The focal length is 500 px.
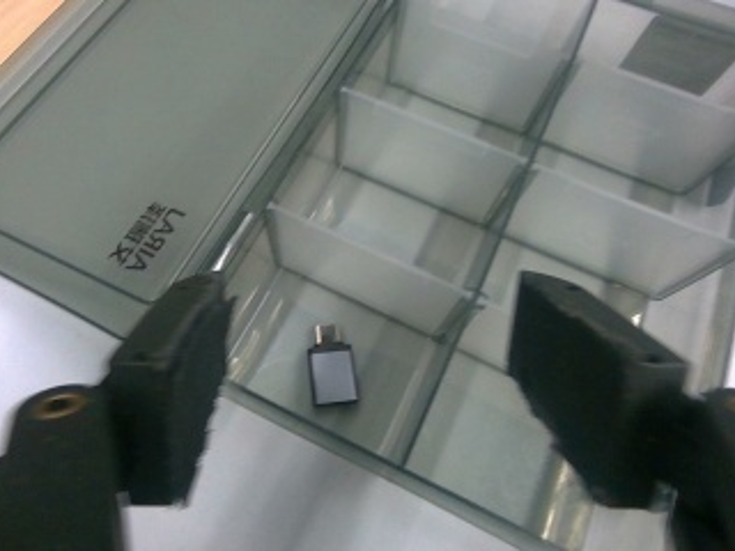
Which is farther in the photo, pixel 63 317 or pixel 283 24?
pixel 283 24

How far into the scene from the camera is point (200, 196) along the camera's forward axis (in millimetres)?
182

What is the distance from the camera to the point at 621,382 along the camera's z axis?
72 mm

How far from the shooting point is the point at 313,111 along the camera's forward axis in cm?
16.1

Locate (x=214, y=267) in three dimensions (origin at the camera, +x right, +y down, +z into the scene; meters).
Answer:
(-0.044, -0.002, 0.141)

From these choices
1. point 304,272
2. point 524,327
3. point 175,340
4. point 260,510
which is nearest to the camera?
point 175,340

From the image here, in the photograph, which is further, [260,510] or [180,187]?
[180,187]

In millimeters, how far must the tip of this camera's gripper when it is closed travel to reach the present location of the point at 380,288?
43

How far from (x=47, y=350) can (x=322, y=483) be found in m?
0.103

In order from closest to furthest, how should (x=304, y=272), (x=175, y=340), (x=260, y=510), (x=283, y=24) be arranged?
1. (x=175, y=340)
2. (x=260, y=510)
3. (x=304, y=272)
4. (x=283, y=24)

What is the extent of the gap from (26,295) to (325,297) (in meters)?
0.107

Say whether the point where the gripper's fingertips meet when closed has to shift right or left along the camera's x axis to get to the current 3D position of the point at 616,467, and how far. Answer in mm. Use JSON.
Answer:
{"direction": "right", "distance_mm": 35}

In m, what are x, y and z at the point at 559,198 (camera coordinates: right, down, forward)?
(0.060, -0.024, 0.162)

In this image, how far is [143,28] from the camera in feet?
0.705

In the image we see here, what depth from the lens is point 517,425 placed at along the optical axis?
0.164m

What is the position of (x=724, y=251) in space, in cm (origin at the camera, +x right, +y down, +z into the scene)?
(10.2, -0.7, 15.1)

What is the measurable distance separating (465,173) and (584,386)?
10.4cm

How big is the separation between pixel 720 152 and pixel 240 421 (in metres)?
0.186

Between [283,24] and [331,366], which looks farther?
[283,24]

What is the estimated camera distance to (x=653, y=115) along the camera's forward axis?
0.588 ft

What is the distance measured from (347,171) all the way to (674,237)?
0.365 ft

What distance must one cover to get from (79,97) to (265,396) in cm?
14.8

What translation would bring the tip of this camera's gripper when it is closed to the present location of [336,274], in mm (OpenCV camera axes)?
(-11, -8, 50)

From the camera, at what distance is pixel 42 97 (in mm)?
196

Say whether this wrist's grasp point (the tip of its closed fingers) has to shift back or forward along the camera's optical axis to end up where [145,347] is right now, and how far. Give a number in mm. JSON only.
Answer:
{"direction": "back", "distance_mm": 46}

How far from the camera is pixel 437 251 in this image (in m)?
0.187

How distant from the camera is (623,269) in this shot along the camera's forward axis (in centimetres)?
17.8
